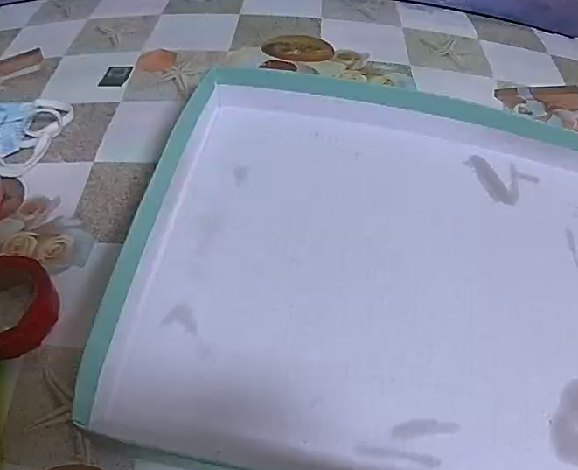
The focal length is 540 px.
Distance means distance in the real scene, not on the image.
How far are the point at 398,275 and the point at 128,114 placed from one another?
0.202 metres

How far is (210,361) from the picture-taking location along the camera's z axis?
9.04 inches

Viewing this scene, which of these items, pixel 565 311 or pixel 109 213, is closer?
pixel 565 311

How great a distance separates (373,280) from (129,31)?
0.295 metres

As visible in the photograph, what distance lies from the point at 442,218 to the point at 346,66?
14.8cm

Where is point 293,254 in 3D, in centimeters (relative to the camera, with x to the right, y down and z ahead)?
(0.2, 1.0, 26.8)

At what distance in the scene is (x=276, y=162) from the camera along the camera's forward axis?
0.307m

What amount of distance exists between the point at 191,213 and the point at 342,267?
0.084m

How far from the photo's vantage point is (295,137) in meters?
0.321

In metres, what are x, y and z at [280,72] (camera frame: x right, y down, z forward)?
(-0.004, -0.100, 0.319)

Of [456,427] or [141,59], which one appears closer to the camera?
[456,427]

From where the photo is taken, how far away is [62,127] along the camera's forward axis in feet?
1.081

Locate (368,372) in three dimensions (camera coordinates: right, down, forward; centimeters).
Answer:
(3.5, 5.9, 22.9)

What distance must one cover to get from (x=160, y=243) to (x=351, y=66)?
0.655 ft

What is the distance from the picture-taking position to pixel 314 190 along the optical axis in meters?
0.295

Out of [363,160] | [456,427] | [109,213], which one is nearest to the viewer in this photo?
[456,427]

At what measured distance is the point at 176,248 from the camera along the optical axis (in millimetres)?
267

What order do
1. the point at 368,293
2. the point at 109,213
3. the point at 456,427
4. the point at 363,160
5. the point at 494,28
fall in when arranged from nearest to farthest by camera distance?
1. the point at 456,427
2. the point at 368,293
3. the point at 109,213
4. the point at 363,160
5. the point at 494,28

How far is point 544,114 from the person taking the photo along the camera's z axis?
14.18 inches

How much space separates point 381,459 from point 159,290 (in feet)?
0.423

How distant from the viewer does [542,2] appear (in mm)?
434

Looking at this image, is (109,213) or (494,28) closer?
(109,213)

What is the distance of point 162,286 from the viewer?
253mm
